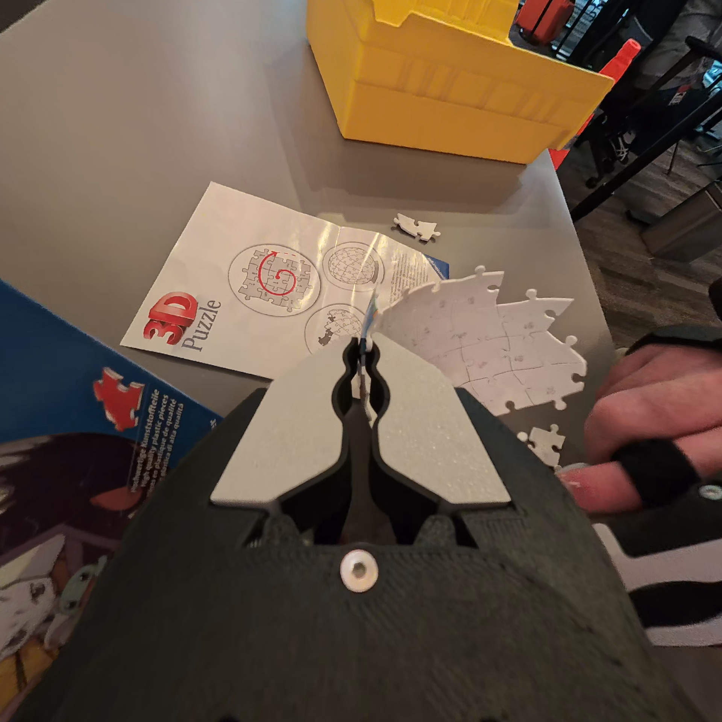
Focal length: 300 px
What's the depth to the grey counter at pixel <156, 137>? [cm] 24.0 centimeters
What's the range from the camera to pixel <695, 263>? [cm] 210.0 centimeters
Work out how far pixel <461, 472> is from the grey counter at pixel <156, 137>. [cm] 32.3 centimeters
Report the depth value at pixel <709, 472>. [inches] 4.8 inches
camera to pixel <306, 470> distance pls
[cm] 6.9 centimeters
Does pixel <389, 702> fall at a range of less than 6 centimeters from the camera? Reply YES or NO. YES
